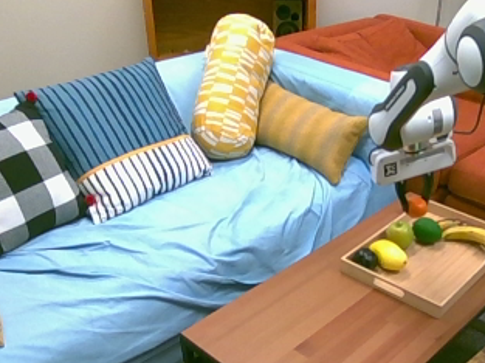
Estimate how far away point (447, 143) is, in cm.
137.4
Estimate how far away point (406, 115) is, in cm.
111.8
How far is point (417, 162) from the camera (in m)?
1.38
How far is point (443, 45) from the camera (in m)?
1.01
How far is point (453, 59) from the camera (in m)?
0.99
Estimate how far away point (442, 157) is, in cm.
139.6
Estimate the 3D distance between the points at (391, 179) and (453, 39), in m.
0.44
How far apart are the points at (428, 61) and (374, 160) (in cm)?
35.3
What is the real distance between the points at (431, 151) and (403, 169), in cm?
7.5
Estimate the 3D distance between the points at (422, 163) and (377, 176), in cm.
10.9
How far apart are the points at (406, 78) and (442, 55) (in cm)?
8.5
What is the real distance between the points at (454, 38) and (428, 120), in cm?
23.8
